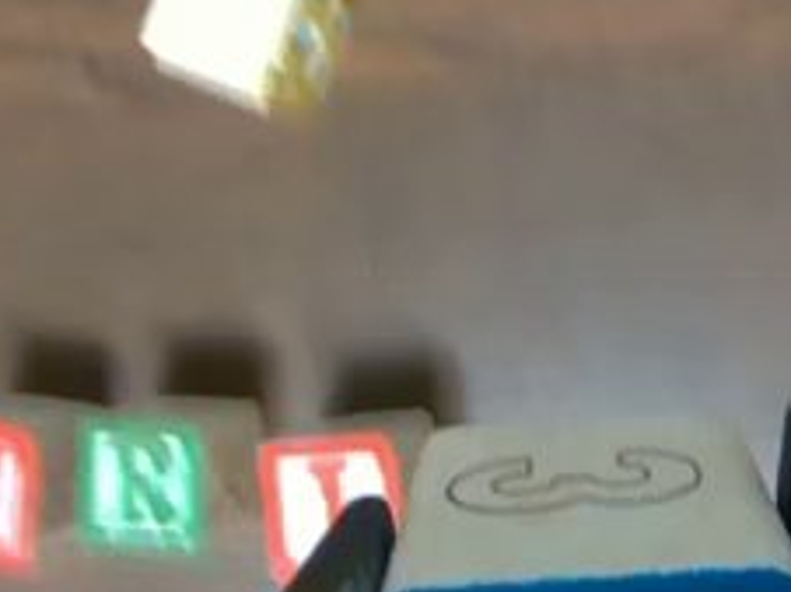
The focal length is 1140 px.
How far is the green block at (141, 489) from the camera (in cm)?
24.9
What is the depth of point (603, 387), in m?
0.26
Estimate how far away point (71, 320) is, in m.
0.29
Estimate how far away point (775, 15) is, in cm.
25.3
